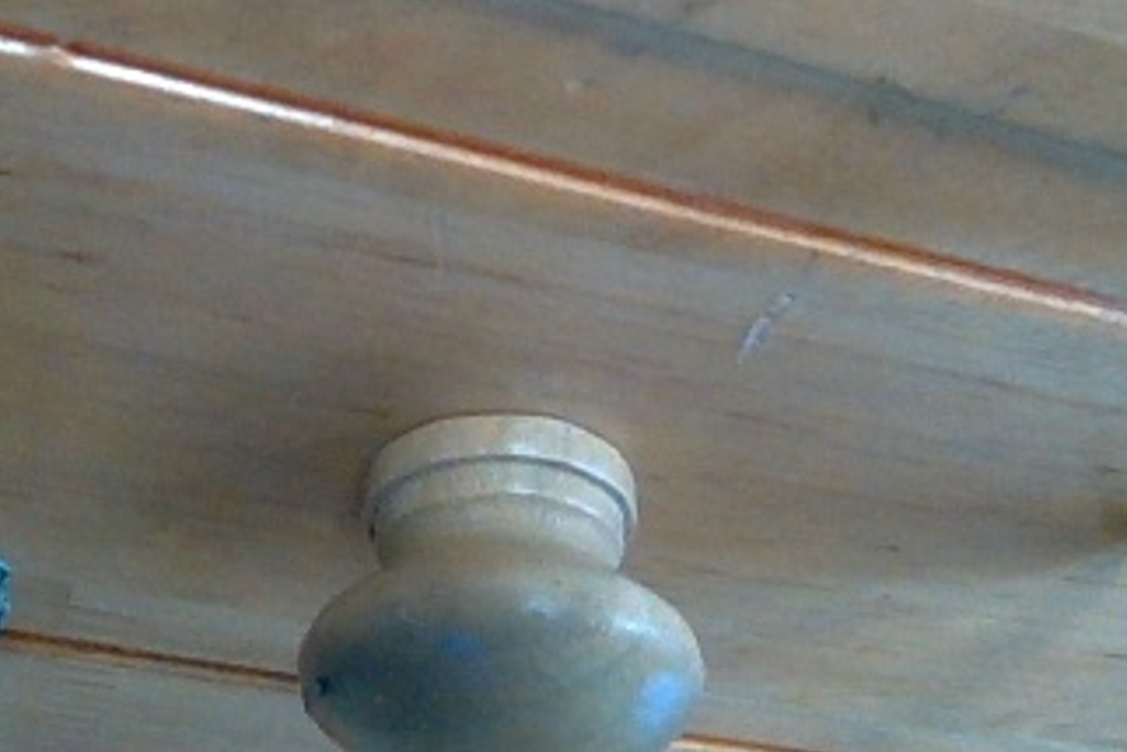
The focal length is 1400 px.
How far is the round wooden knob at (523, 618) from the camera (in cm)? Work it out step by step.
True size ~ 2.1 cm
Opposite edges: (376, 562), (700, 686)
Apparent size = sqrt((700 - 376)**2 + (686 - 562)**2) = 347 px
Depth = focal length * true size / apparent size = 1400 * 2.1 / 347 = 8.5 cm
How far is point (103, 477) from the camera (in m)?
0.098
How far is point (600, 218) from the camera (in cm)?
7.6
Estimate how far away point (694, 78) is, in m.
0.069
